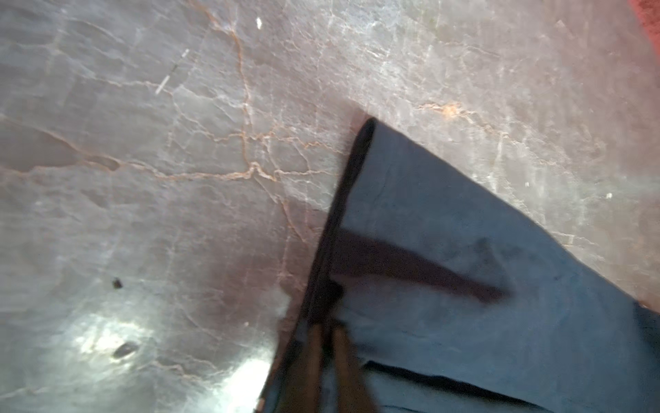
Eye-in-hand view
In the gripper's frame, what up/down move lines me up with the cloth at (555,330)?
102 millimetres down
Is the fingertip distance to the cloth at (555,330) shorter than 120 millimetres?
No
